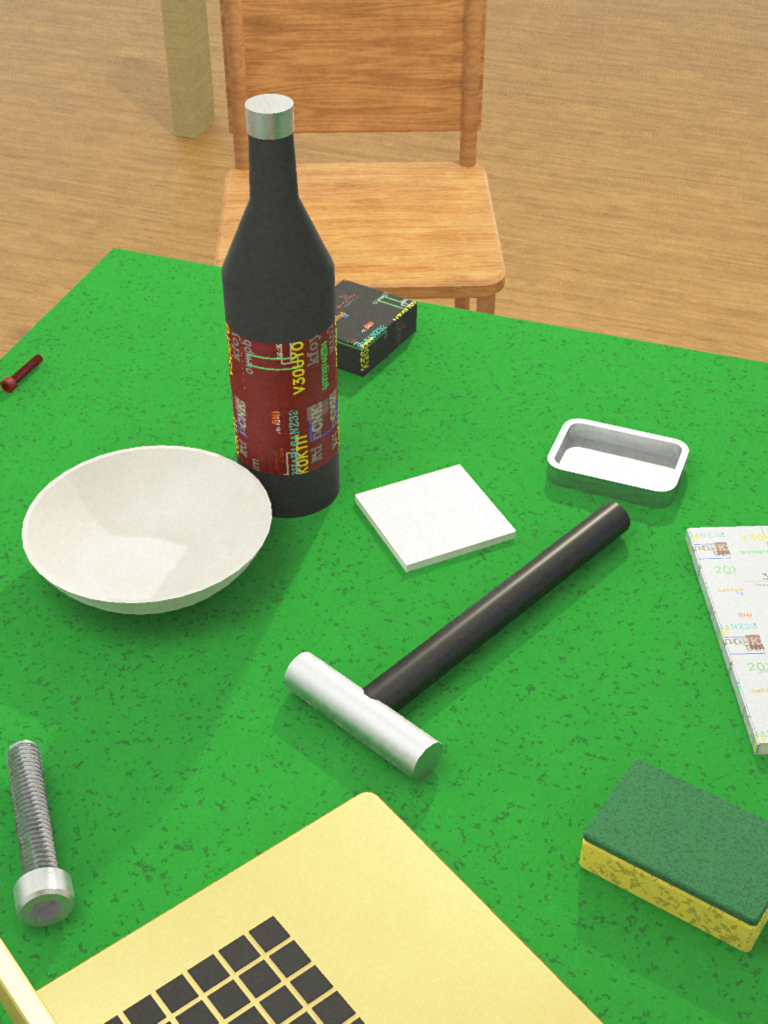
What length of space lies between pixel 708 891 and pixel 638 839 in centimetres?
4.7

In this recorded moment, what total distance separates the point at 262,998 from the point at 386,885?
93 millimetres

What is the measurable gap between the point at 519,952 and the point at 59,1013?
0.777ft

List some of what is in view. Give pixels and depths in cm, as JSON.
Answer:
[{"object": "bottle", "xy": [282, 327], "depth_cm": 93.5}, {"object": "bolt", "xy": [20, 374], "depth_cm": 116.9}]

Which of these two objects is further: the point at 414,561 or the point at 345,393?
the point at 345,393

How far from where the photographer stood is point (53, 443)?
1.109 m

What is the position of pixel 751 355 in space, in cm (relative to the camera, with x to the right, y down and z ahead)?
(72.3, -30.8, 278.6)

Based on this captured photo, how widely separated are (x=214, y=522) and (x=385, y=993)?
398 millimetres

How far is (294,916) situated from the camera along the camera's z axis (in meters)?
0.757

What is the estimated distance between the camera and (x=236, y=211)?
2271mm

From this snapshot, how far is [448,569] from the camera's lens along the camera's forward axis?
993mm

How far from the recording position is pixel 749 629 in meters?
0.931

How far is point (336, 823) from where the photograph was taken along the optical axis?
0.805 m

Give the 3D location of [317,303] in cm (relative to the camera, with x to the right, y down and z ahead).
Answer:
(-4.4, -13.8, 93.6)

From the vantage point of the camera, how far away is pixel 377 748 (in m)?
0.847

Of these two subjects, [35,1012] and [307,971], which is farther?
[307,971]

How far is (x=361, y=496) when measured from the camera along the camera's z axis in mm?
1046
